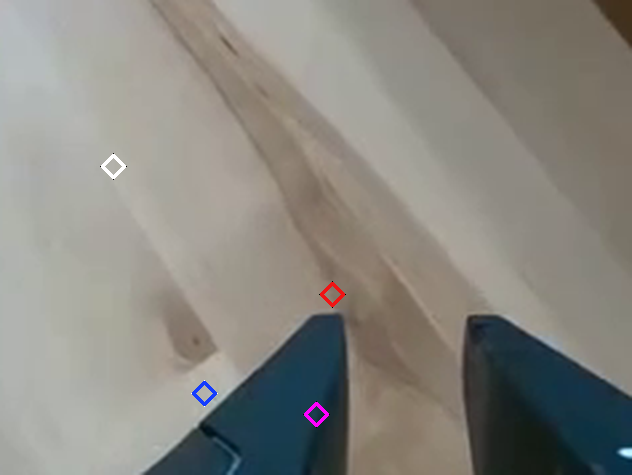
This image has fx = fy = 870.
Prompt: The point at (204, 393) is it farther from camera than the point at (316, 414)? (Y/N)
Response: Y

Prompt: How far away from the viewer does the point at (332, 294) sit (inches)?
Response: approximately 8.2in

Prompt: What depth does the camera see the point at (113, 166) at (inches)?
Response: approximately 8.7in

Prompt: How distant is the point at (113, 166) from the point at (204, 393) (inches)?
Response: approximately 2.4in

